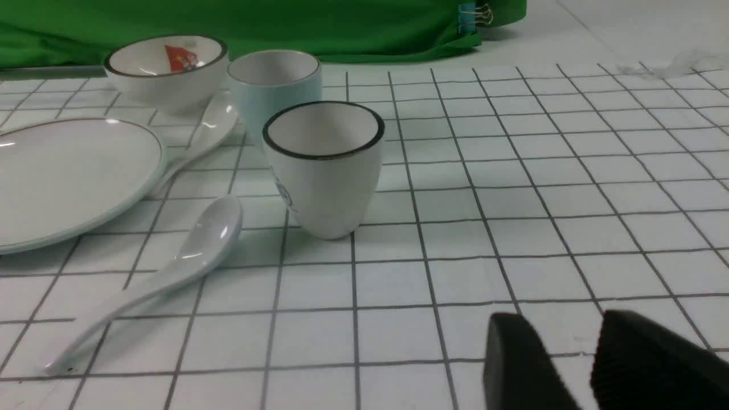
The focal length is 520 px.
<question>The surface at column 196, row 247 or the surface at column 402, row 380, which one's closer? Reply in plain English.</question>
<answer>Of the surface at column 402, row 380 and the surface at column 196, row 247, the camera is closer to the surface at column 402, row 380.</answer>
